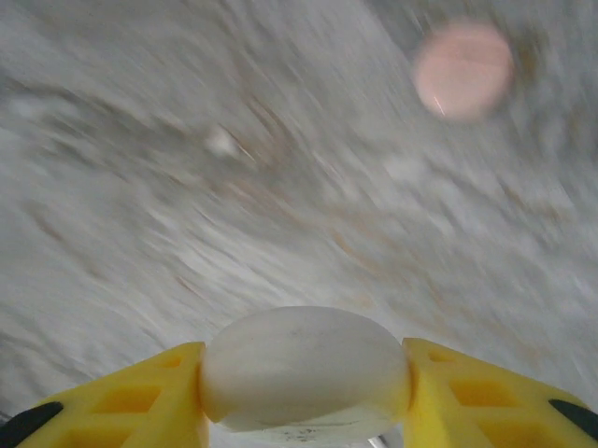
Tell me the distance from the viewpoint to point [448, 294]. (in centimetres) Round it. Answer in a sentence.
Point [448, 294] lies at roughly 22 centimetres from the camera.
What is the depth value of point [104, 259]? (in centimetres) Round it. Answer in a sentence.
In this image, the depth of point [104, 259] is roughly 32 centimetres.
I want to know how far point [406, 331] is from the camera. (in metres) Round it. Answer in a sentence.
In camera coordinates, point [406, 331] has a depth of 0.23 metres.
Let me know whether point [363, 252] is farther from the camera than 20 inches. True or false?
False
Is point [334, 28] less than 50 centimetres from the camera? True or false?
True
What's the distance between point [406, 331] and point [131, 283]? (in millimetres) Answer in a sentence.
A straight line from point [406, 331] to point [131, 283] would be 224 millimetres long.
